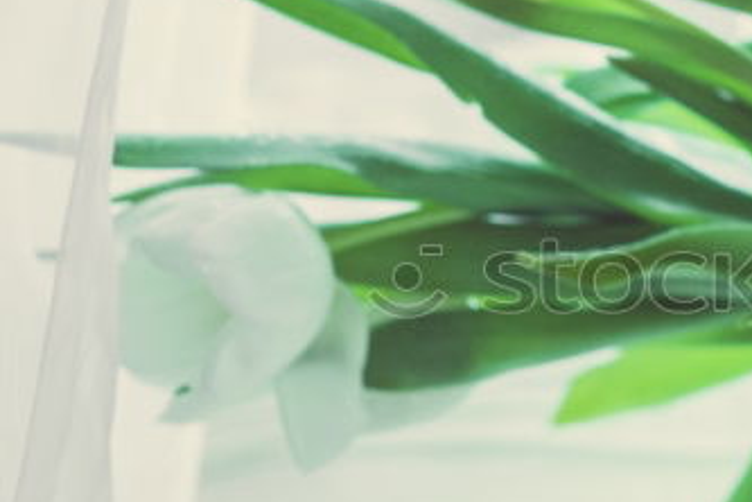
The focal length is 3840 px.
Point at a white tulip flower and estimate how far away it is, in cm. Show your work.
Location: (251, 317)
Edges: (125, 218), (396, 426)
Size in pixels = √((396 - 125)² + (426 - 218)²) = 342 px
Real size ≈ 8.7 cm
Depth = focal length · real size / size in pixels = 3840 · 8.7 / 342 = 97.7 cm
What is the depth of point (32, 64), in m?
0.960
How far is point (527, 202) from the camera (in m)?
1.019
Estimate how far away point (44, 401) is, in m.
0.930
